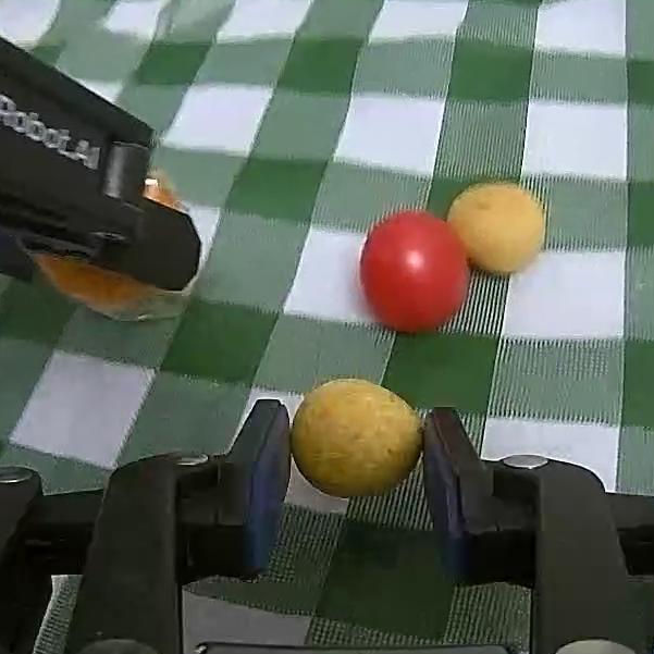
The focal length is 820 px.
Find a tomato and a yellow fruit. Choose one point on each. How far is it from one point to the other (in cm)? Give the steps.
Tomato: at (416, 262), depth ≈ 20.7 cm
Yellow fruit: at (355, 434), depth ≈ 13.3 cm
Gap in the image plane ≈ 3.0 cm
Depth gap = 20.7 − 13.3 = 7.4 cm
Distance = √(gap in the image plane² + depth gap²) = √(3.0² + 7.4²) = 8.0 cm
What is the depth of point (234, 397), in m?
0.21
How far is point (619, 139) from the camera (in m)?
0.25
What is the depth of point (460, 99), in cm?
27.3
